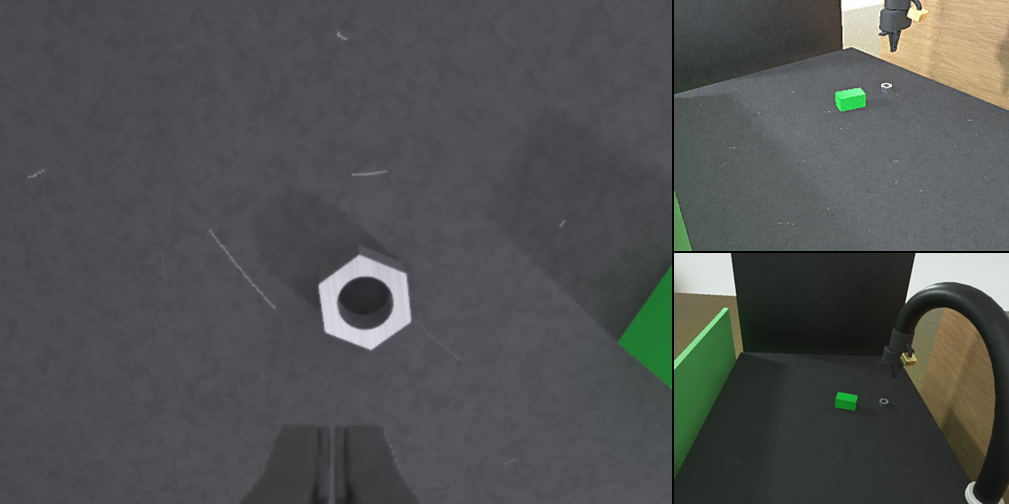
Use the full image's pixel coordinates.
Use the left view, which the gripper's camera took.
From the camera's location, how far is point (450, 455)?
253 millimetres

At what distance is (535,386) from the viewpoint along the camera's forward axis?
24.6 centimetres

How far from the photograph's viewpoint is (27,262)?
0.232 metres

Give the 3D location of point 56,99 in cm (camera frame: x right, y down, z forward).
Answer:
(-10.0, -5.5, 21.7)

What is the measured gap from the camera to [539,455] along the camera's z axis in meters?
0.253

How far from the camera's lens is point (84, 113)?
0.218 metres

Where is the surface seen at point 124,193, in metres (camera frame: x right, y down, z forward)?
(-0.079, -0.022, 0.226)

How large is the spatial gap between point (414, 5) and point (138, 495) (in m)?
0.227

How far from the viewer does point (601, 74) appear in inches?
8.49

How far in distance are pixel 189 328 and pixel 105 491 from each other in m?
0.085

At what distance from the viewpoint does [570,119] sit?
220 millimetres

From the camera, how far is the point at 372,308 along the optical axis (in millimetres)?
237

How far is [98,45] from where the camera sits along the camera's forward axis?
0.213m

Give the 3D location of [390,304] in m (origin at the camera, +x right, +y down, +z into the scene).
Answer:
(0.021, 0.020, 0.226)

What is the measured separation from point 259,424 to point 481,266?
112 mm

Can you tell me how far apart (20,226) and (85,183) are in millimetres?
31
